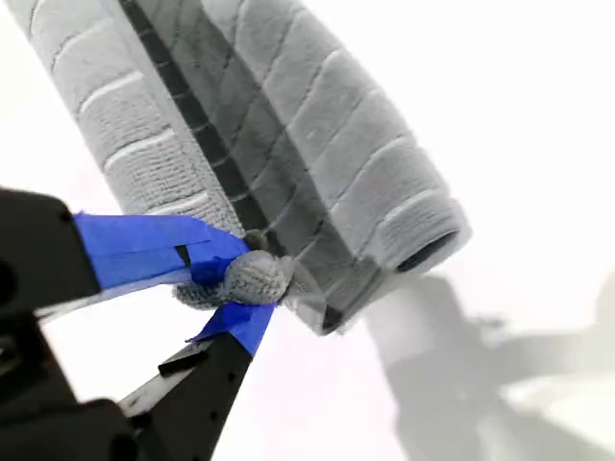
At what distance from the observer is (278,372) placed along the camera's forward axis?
246mm

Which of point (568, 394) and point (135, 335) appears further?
point (135, 335)

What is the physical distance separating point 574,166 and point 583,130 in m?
0.012

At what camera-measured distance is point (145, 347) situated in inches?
12.60

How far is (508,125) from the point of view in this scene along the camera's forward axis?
16.0cm

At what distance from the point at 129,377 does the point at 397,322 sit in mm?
244

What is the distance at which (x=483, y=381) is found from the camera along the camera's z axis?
184 mm

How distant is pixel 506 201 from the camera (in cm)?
16.6

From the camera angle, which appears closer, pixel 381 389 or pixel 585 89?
pixel 585 89

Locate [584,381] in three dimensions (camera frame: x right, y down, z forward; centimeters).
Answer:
(10.1, 5.6, 16.1)

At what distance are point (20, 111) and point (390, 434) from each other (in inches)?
14.61

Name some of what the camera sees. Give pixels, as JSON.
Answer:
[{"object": "towel", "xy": [289, 126]}]

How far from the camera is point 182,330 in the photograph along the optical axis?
291 millimetres

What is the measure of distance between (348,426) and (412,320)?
0.245ft

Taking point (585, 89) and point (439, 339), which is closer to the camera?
point (585, 89)

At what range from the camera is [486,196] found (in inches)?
6.66

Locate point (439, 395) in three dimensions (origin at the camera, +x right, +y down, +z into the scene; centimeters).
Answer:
(5.8, 7.4, 19.5)

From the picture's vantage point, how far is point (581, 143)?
0.148m
